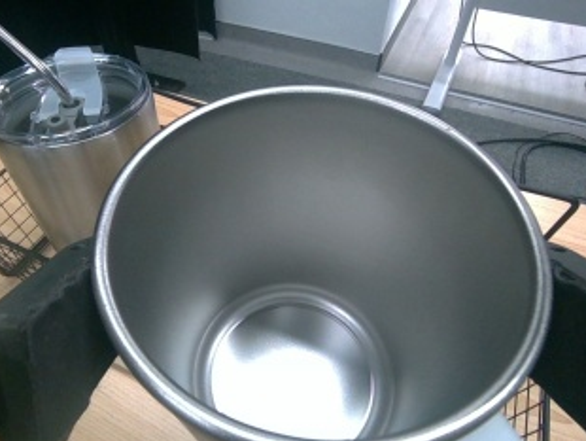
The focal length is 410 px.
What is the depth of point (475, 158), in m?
0.087
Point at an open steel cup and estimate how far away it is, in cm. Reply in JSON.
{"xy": [318, 264], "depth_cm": 12.7}
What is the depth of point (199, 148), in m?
0.094
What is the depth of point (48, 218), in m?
0.233
